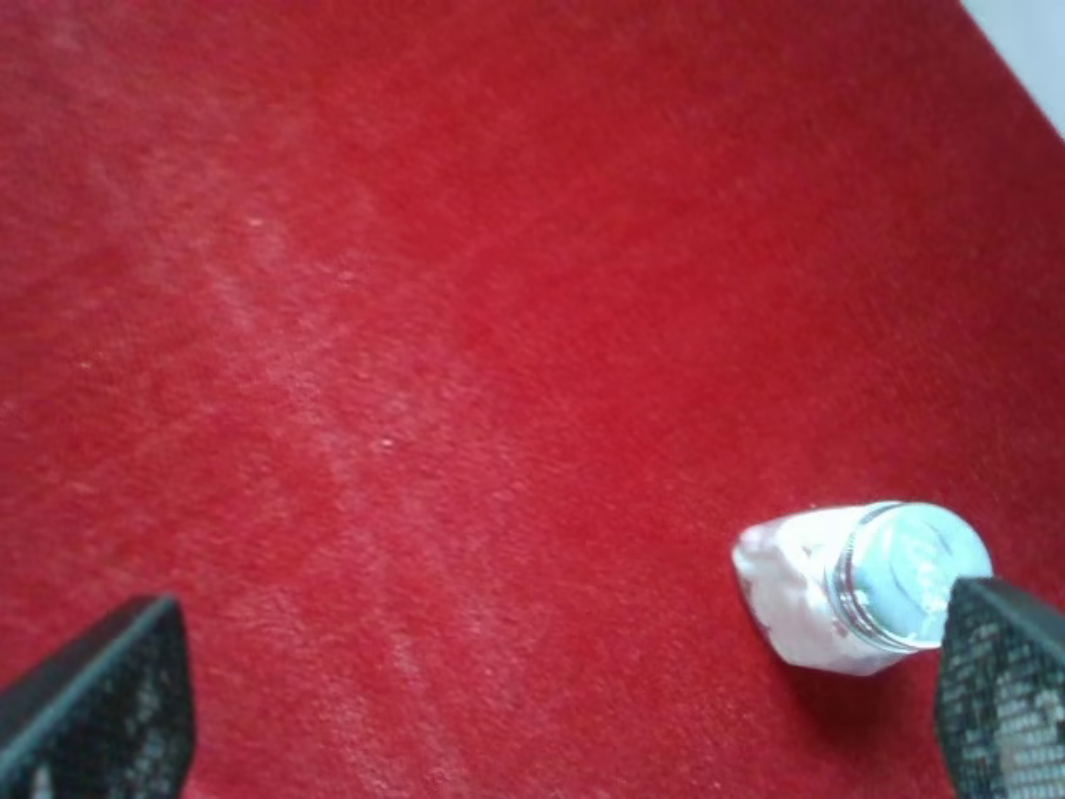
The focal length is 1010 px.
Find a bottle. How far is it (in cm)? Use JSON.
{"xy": [844, 586], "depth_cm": 22.1}
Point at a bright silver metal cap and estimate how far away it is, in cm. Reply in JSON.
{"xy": [904, 558], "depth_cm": 21.7}
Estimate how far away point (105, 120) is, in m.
0.31
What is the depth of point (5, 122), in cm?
31.1
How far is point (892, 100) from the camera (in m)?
0.34
